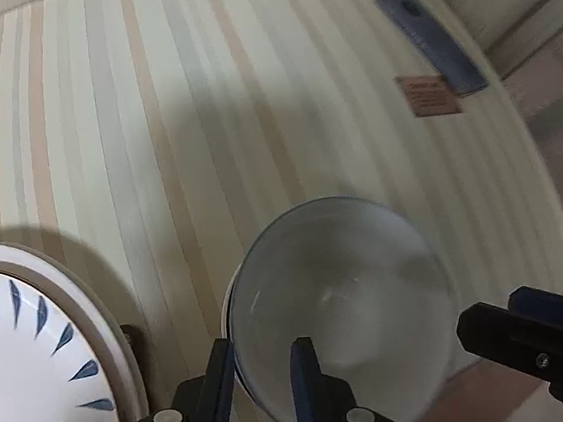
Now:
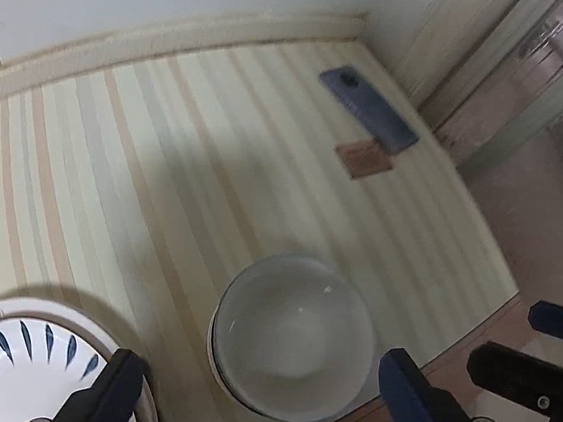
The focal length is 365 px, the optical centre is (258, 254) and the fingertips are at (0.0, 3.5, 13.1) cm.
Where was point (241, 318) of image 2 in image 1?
[271, 285]
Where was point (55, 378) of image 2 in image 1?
[23, 348]
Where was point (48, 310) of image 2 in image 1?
[18, 261]
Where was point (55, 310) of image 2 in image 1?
[26, 262]
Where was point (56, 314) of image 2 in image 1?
[27, 267]
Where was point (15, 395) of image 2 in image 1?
out of view
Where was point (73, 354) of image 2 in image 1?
[44, 320]
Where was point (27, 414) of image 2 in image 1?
out of view
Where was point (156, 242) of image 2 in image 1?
[167, 177]
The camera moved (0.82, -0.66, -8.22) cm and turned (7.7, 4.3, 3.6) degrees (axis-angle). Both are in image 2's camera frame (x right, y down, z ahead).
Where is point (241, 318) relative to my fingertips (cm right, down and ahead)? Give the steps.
Same point in image 1: (271, 285)
Lens distortion: too large to triangulate
Depth by eye ≈ 27.2 cm
Right of the camera = (x − centre x) × depth ÷ focal length = (241 − 258) × 27.2 ÷ 365 = -1.3 cm
Down from the camera = (y − centre y) × depth ÷ focal length = (318 − 254) × 27.2 ÷ 365 = 4.8 cm
From the fingertips = (right, down, depth) − fingertips = (-1.3, 4.8, 27.2) − (0.0, 3.5, 13.1) = (-1.3, 1.3, 14.1) cm
Would the fingertips close on that exact spot? no
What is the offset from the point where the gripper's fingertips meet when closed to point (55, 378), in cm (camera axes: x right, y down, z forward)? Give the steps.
Same point in image 1: (23, 348)
Lens distortion: large, but it has little effect on this depth
Corrected for the turn = (23, 348) rotated by (-7.7, -4.3, -3.6) degrees = (-22, 427)
Disparity in x = -22 − 55 = -77 px
Pixels from centre = -22 − 258 = -280 px
Depth = (focal length × move right − pixels from centre × move ahead) ÷ disparity = (365 × 0.82 − (-280) × (-8.22)) ÷ (-77) = (299.3 − 2301.6) ÷ (-77) = -2002.3 ÷ (-77) = 26.0 cm
Right of the camera ≈ -17.1 cm
Down from the camera ≈ 10.5 cm
From the fingertips = (right, down, depth) − fingertips = (-17.1, 10.5, 26.0) − (0.0, 3.5, 13.1) = (-17.1, 7.0, 12.9) cm
Would the fingertips close on that exact spot? no
